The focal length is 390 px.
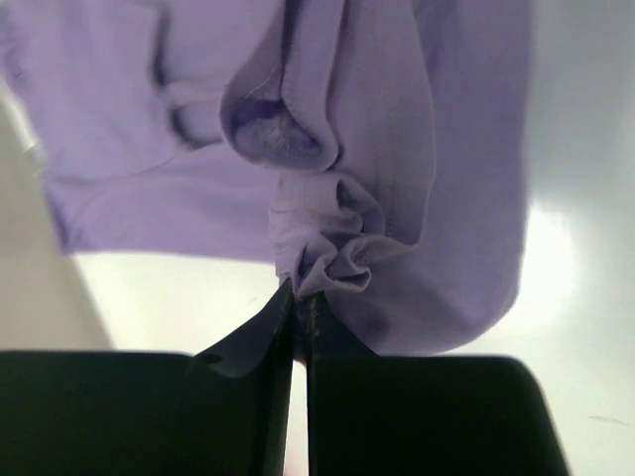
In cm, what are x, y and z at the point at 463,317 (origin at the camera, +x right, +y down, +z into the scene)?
(8.7, 4.5, 23.1)

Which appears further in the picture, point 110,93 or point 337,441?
point 110,93

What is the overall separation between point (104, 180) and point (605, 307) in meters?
0.41

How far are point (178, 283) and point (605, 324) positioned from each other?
1.103ft

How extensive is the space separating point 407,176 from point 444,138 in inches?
1.24

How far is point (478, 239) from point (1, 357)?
0.22m

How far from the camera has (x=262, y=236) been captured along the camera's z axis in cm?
29.8

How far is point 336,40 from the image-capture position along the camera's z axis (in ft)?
0.61

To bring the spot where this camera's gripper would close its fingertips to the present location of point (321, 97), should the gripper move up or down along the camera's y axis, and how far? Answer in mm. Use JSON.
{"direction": "up", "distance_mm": 90}

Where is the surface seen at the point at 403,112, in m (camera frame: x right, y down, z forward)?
(0.043, -0.064, 0.193)

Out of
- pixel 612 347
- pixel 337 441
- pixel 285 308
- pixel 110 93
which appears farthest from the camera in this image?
pixel 110 93

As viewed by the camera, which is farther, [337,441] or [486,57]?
[486,57]

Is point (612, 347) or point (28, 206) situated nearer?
point (612, 347)

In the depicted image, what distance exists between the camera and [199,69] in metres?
0.27

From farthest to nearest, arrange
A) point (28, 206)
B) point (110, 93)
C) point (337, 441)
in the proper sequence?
point (28, 206)
point (110, 93)
point (337, 441)

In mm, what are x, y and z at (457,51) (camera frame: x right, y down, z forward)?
(70, -95, 192)

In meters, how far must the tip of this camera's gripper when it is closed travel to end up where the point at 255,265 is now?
0.17

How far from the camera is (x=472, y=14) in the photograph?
0.18m

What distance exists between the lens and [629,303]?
0.19 metres

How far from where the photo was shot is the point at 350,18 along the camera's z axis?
0.602 feet

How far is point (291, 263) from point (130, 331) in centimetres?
40.0

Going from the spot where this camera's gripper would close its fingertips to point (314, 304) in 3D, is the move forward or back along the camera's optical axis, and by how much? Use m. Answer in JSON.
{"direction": "back", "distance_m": 0.034}

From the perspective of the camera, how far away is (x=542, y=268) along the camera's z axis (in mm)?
207

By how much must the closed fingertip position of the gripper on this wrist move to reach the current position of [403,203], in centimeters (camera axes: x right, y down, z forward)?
(5.1, -3.6, 5.4)

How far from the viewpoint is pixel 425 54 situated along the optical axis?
0.647ft

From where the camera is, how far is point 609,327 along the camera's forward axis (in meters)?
0.20

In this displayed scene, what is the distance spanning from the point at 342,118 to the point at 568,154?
10.8 centimetres
